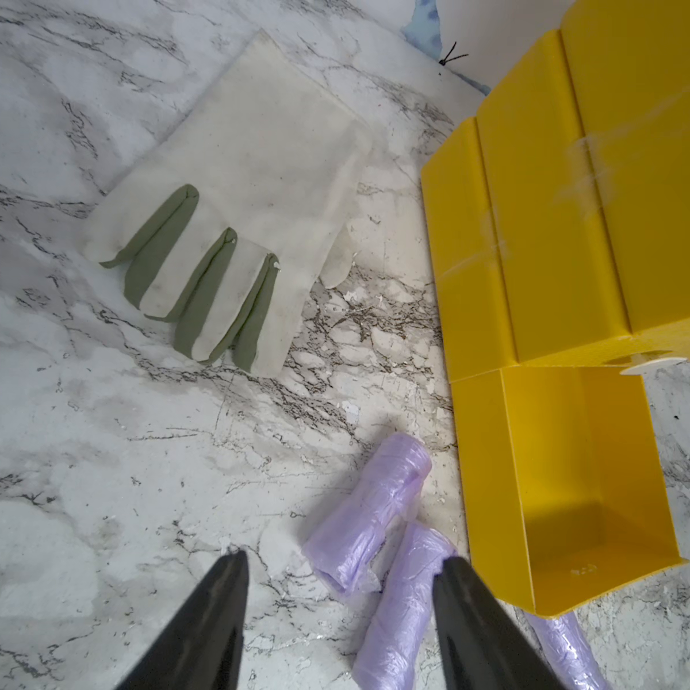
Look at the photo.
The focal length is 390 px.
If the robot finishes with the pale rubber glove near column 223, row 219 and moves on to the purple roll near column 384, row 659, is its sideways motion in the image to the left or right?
Right
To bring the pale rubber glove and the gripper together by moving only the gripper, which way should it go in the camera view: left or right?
Left
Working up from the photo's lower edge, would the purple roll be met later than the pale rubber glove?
No
